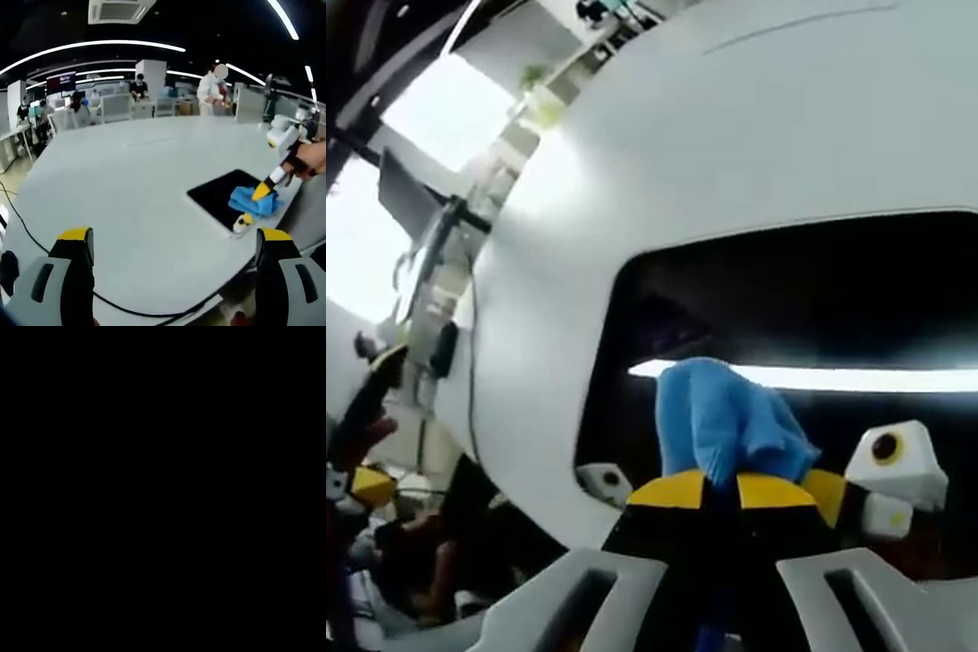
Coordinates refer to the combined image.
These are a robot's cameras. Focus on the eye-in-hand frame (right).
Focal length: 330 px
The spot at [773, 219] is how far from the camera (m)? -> Looks like 0.163 m.
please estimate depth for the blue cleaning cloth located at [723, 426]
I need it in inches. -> I'd say 4.1 in.
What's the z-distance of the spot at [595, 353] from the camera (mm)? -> Estimated at 215 mm.
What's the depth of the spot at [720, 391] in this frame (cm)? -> Around 11.2 cm.
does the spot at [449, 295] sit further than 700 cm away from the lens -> No.
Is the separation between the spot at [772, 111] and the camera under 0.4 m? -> Yes.
